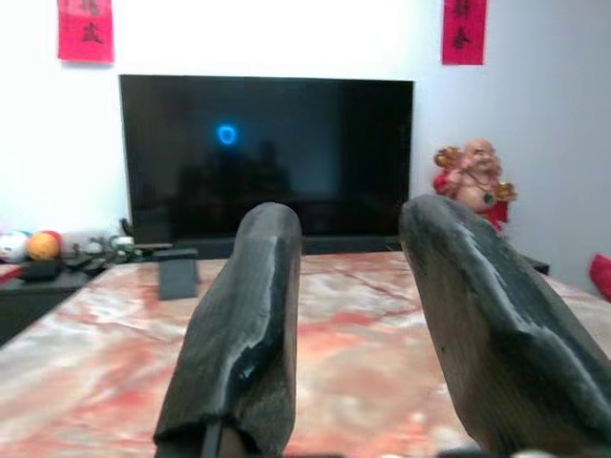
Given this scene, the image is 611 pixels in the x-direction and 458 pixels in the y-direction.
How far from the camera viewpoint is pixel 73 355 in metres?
0.465

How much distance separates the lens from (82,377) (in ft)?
1.373

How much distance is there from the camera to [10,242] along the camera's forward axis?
145.4 cm

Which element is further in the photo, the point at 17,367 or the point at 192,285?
the point at 192,285

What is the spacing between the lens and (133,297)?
0.672 meters

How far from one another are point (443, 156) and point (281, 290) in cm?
170.6

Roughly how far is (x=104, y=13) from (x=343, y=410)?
1654 mm

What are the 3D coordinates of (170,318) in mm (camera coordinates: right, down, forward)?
(-206, 137, 583)

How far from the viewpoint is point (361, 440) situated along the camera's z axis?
331 mm

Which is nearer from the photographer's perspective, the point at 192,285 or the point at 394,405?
the point at 394,405

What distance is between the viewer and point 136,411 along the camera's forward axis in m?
0.364

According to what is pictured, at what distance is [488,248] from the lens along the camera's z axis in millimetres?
69

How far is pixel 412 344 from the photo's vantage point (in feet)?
1.669

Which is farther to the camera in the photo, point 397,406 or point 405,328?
point 405,328

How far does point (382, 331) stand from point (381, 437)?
8.77 inches

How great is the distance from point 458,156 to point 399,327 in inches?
48.87

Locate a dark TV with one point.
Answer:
(268, 154)

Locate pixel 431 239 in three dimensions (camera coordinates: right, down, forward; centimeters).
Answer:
(2.6, 0.2, 8.0)
